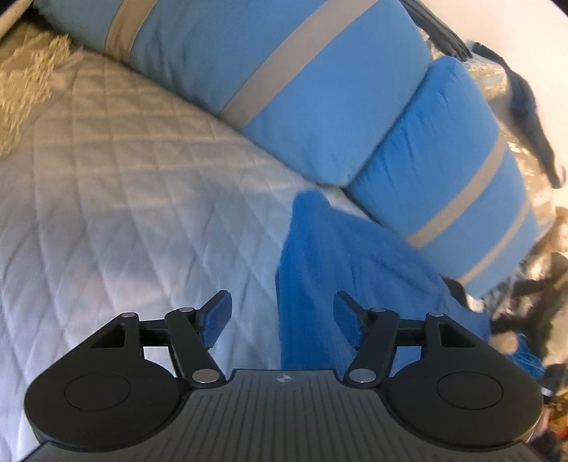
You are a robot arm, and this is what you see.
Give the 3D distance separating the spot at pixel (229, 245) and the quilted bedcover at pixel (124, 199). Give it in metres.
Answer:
~0.106 metres
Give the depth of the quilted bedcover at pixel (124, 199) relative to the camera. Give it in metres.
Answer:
~0.193 metres
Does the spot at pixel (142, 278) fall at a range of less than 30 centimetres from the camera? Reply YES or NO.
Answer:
YES
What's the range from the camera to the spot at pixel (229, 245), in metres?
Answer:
~0.245 metres
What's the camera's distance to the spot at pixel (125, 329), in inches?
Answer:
~3.0 inches
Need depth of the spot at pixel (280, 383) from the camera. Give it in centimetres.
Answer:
~6.0 centimetres
